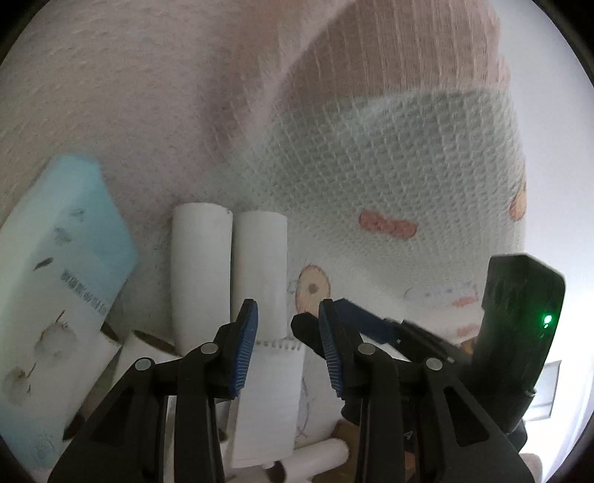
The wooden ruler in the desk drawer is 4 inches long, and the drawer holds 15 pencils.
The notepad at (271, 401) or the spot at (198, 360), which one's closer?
The spot at (198, 360)
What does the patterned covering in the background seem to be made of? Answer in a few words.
Soft fabric
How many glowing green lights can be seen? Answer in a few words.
One green light
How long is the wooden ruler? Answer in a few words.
4 inches
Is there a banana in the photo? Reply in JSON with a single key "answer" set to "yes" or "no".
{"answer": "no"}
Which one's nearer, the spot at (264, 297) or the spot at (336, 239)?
The spot at (264, 297)
